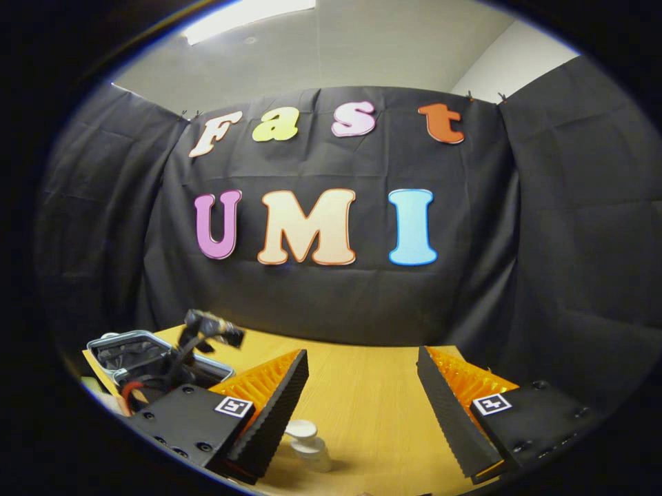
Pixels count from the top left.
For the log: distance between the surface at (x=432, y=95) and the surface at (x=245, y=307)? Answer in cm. 151.1
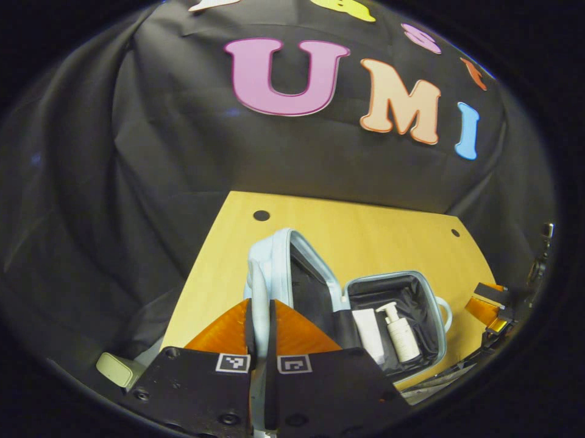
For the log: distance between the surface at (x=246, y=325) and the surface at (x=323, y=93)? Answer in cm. 59.2
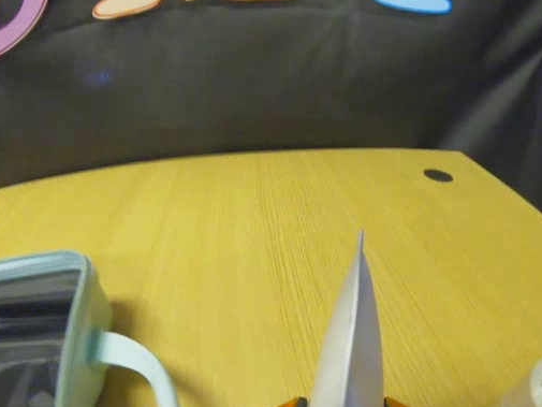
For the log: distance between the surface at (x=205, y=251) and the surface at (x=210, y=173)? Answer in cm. 22.8
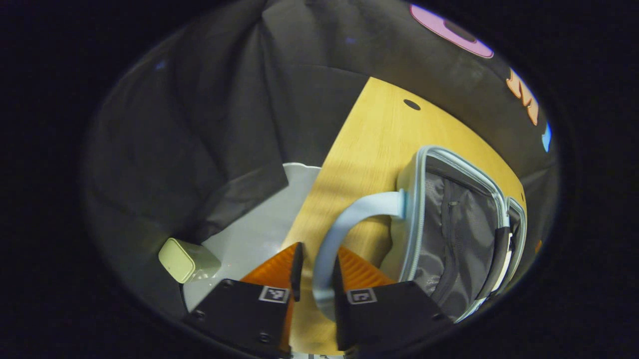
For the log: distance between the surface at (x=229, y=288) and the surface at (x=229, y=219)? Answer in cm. 77.0
